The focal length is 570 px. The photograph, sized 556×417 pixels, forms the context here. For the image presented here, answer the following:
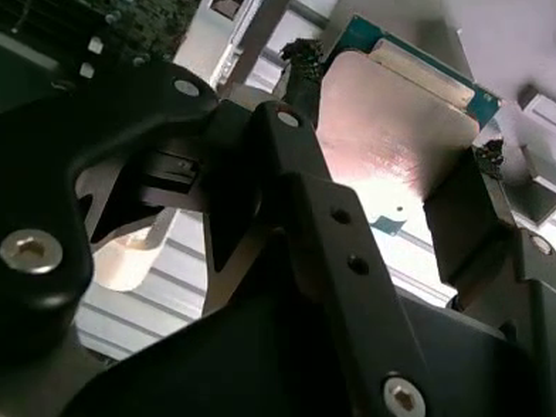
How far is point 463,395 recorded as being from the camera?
0.247 feet

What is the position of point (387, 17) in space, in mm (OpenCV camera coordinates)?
(72, -126, 359)

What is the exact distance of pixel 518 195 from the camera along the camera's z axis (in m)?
0.415

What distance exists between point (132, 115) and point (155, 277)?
458mm

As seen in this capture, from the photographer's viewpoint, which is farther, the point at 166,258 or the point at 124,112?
the point at 166,258

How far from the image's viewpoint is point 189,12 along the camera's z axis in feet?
1.187

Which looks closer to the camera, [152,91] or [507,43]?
[152,91]

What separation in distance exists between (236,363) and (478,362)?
1.46 inches

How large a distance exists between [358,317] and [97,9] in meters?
0.355

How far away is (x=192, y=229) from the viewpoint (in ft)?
1.634

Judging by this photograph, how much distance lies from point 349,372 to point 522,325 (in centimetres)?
4.2

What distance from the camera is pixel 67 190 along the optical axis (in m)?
0.077

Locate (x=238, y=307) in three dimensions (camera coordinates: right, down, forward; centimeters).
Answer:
(-0.5, 1.3, 7.7)

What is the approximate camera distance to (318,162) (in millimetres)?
101

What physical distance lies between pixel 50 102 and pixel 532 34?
0.344 m

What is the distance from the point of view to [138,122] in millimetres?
94

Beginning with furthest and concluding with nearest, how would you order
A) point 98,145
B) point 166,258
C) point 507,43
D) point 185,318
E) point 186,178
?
1. point 185,318
2. point 166,258
3. point 507,43
4. point 186,178
5. point 98,145

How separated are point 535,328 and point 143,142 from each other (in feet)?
0.229

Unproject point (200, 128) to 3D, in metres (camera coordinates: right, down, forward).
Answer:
(-0.014, -0.015, 0.104)

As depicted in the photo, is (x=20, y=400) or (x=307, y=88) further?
(x=307, y=88)

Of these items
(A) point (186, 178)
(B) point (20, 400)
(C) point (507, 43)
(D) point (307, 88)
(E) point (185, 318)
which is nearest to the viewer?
(B) point (20, 400)

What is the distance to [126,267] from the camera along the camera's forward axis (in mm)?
294

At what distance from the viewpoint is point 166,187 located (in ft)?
0.350
